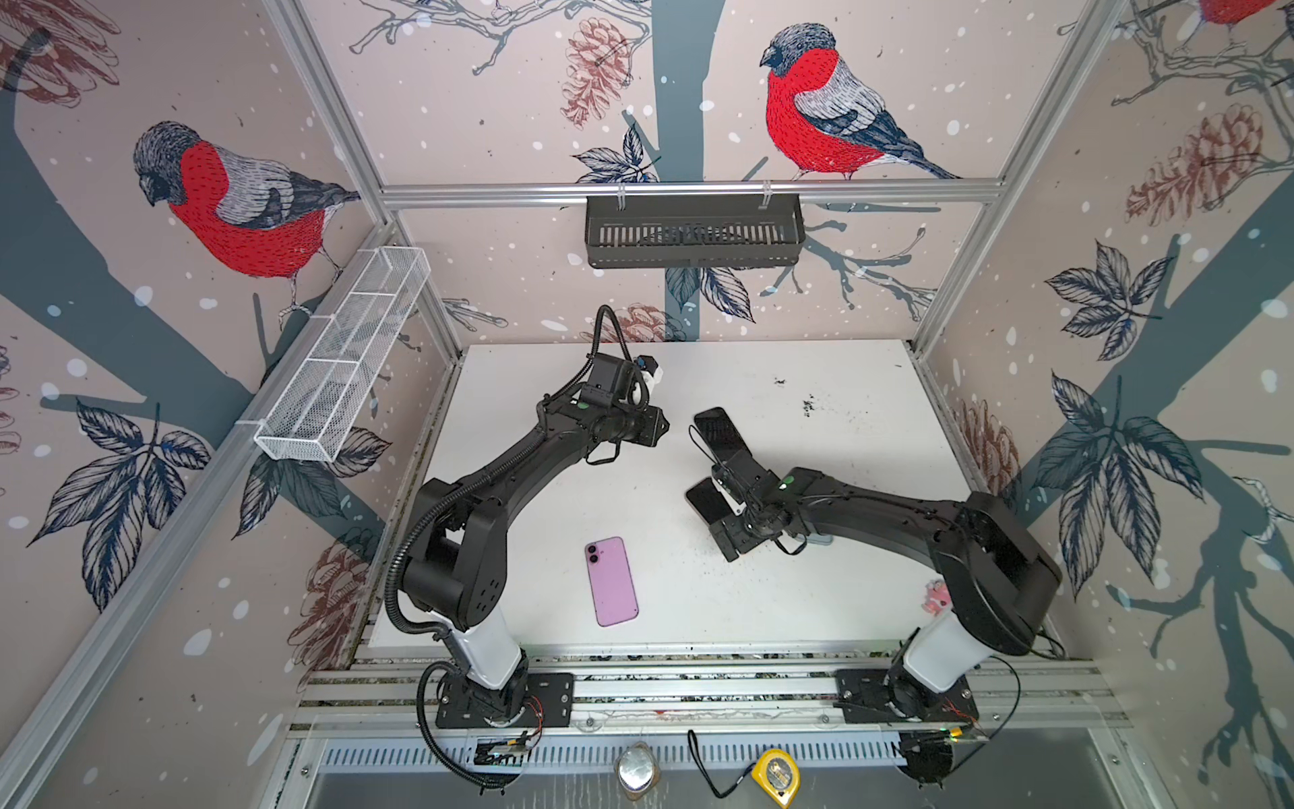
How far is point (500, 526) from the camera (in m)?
0.472
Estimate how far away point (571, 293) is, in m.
1.149
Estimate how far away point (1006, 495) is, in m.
0.969
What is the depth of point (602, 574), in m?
0.875
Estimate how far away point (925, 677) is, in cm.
62.3
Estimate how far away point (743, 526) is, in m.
0.790
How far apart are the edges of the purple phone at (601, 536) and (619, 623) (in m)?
0.152
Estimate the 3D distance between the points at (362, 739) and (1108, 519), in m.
1.163
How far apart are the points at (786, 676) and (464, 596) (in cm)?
56.4
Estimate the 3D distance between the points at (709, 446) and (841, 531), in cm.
47.5
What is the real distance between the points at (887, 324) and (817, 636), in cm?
76.4
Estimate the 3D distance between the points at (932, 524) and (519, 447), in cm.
45.1
